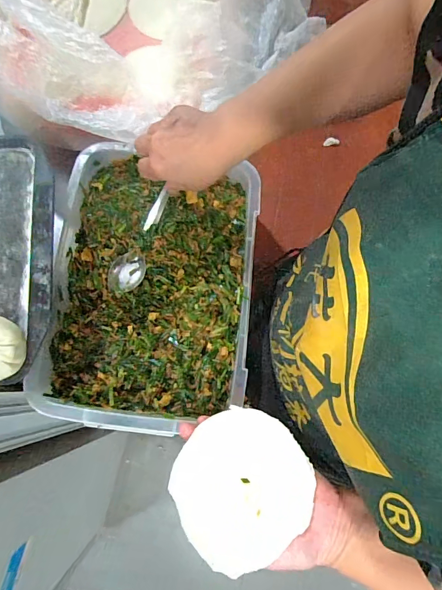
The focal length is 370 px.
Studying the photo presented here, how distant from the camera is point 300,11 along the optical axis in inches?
23.33

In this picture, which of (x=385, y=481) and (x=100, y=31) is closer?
(x=385, y=481)

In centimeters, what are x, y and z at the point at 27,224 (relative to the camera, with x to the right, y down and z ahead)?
(-23.2, -8.5, 44.2)

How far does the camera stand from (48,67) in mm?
474

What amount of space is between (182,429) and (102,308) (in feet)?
0.692

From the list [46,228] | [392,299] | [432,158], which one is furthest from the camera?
[46,228]

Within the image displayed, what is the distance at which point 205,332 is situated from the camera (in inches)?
18.13

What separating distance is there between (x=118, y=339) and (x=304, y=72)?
1.223 feet

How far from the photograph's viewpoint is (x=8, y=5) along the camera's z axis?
483mm

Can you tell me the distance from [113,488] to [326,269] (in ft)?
4.474

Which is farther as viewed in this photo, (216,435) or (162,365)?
(162,365)

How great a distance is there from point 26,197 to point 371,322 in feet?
1.367

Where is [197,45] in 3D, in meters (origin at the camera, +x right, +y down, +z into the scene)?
(-0.031, -0.334, 0.497)

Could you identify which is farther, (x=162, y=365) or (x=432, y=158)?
(x=162, y=365)

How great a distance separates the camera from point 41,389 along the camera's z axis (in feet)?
1.343

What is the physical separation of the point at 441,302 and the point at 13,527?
4.577 ft

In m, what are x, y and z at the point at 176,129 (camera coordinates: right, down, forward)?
(-0.048, -0.174, 0.391)

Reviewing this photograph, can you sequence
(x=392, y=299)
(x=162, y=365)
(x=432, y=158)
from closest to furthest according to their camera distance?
(x=432, y=158)
(x=392, y=299)
(x=162, y=365)

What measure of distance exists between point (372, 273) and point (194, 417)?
285mm

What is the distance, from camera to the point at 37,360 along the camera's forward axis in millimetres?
404

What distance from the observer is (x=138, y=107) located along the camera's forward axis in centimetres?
47.0

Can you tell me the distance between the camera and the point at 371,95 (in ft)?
1.090

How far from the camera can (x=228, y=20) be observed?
0.522m
